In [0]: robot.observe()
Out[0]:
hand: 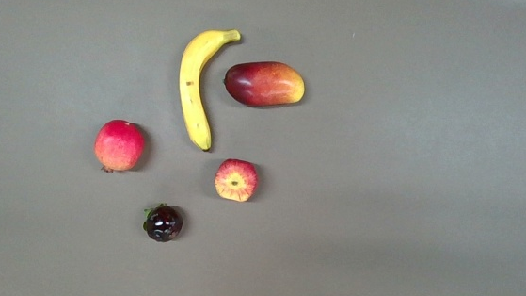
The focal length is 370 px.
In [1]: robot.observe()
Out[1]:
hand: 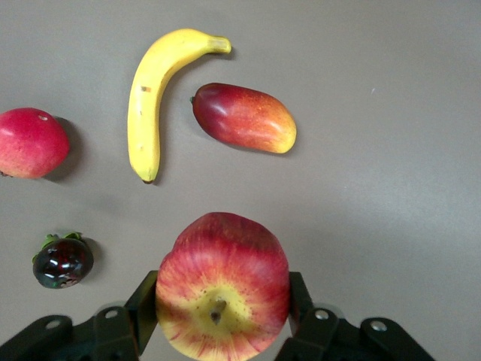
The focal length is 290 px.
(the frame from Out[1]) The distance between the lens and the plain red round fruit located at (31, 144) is 30.5 centimetres.
